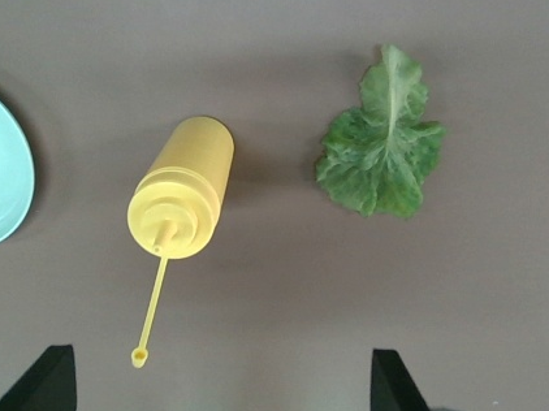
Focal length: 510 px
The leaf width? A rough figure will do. 11 centimeters.
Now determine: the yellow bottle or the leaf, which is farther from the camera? The leaf.
